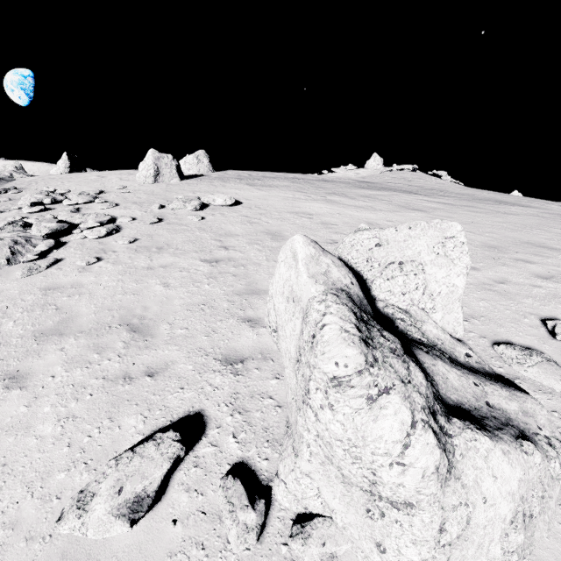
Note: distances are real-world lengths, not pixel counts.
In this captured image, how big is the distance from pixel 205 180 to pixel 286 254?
21.2 metres

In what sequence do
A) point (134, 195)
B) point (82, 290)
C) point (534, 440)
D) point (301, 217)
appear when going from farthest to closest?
point (134, 195) > point (301, 217) > point (82, 290) > point (534, 440)

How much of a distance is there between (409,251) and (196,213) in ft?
34.2

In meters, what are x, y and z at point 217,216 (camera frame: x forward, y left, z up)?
(12.68, 2.83, 2.87)

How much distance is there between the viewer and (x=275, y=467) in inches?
139

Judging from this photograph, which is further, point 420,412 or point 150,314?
point 150,314

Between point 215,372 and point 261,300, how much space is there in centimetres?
226

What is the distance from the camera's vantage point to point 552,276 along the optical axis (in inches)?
295

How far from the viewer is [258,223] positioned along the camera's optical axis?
1170cm

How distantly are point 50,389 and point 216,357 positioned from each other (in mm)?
2675

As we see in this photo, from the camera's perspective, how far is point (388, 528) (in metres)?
2.50

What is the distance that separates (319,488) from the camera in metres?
2.93

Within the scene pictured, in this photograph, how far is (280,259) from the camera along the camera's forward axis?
355 centimetres

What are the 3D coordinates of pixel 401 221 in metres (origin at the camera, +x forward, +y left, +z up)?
(12.10, -5.24, 2.55)

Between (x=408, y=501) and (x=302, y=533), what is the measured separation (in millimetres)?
1211

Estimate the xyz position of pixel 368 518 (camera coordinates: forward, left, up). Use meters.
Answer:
(2.62, -0.82, -2.23)

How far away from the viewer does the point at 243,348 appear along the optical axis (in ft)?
17.4

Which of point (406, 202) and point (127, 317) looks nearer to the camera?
point (127, 317)

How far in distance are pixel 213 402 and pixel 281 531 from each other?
187 centimetres

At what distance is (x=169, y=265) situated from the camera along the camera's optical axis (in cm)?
841

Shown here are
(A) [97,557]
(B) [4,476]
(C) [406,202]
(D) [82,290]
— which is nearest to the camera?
(A) [97,557]

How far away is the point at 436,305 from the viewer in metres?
5.28
